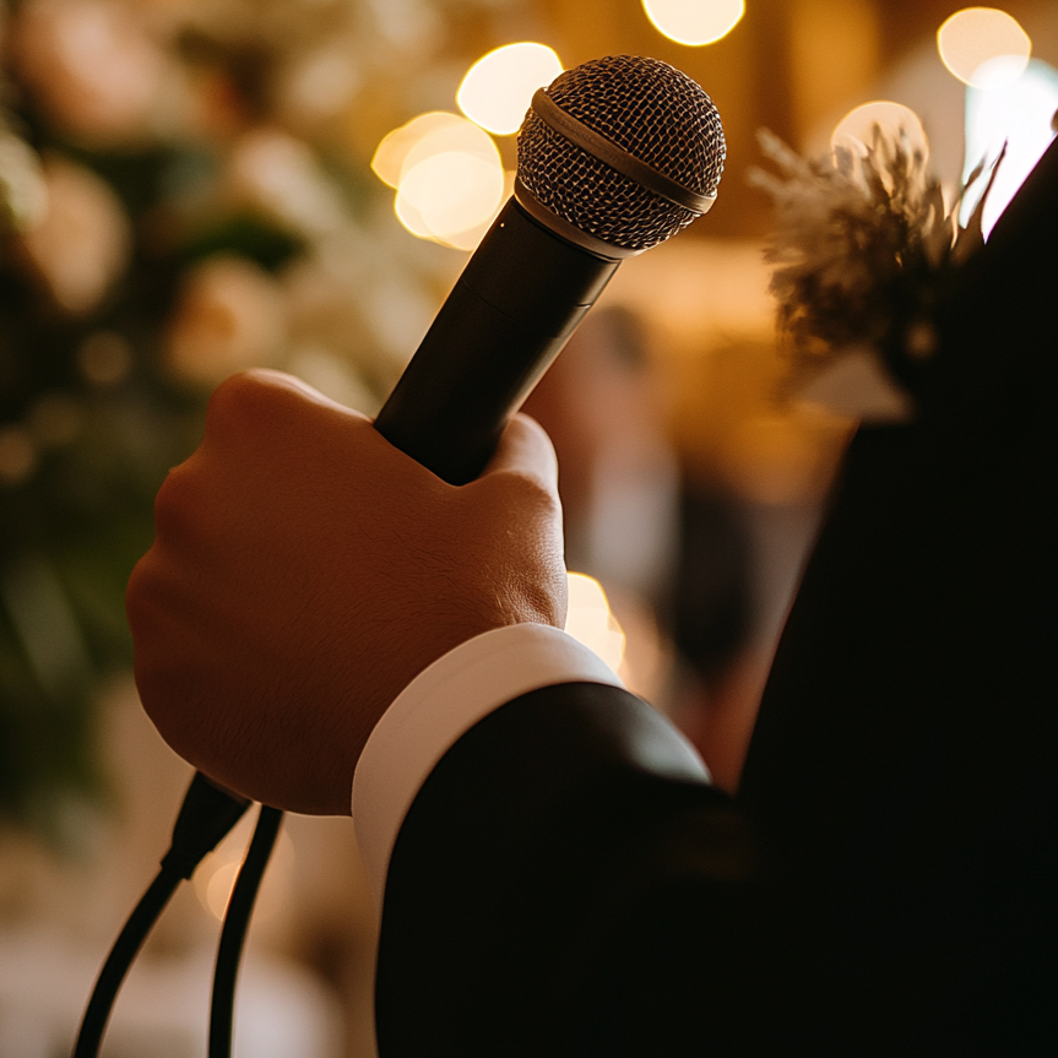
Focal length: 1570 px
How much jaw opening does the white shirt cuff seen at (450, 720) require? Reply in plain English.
The real width of the white shirt cuff seen at (450, 720) is roughly 0.072 m.

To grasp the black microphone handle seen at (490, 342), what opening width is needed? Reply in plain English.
The estimated width of the black microphone handle seen at (490, 342) is 0.032 m.

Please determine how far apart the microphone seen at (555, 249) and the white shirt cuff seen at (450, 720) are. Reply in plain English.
From the microphone seen at (555, 249) to the white shirt cuff seen at (450, 720) it is 0.123 m.

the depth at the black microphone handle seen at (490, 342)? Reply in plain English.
The depth of the black microphone handle seen at (490, 342) is 0.410 m.

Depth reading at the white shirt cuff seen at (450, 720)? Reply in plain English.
The white shirt cuff seen at (450, 720) appears at a camera distance of 0.371 m.

